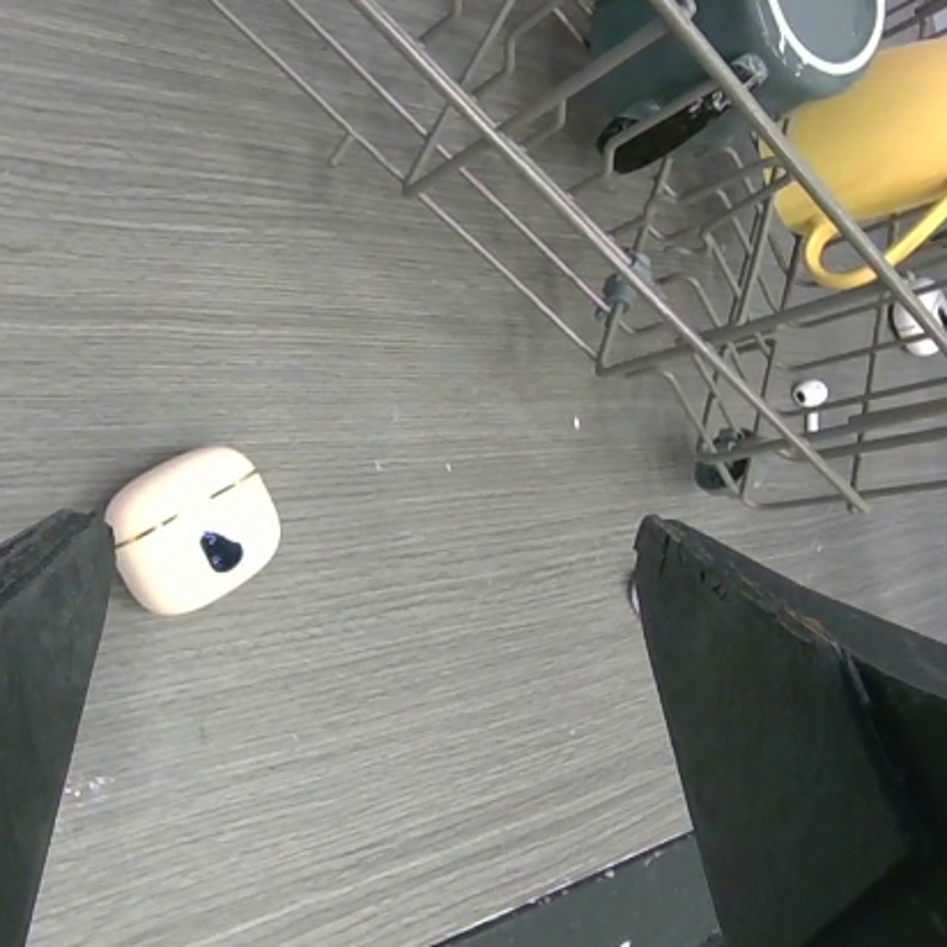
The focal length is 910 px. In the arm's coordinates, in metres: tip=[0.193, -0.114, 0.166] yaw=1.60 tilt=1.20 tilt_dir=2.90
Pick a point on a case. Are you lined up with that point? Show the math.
Case: at (196, 532)
Where the gripper would land if lowered vertically: (84, 582)
Offset right in the picture ≈ 0.024 m
Offset up in the picture ≈ 0.014 m
Picture right, in the arm's axes = (cos(yaw), sin(yaw)) = (cos(1.60), sin(1.60)) = (-0.029, 1.000)
Picture up, in the arm's axes = (-sin(yaw), cos(yaw)) = (-1.000, -0.029)
Move = offset right × picture right + offset up × picture up = 0.024 × (-0.029, 1.000) + 0.014 × (-1.000, -0.029) = (-0.015, 0.024) m
Target = tip + move = (0.193, -0.114) + (-0.015, 0.024) = (0.178, -0.090) m
Length of the move = √((-0.015)² + 0.024²) = 0.028 m
Lined up (within 0.02 m)? 0.028 ≥ 0.02, so no
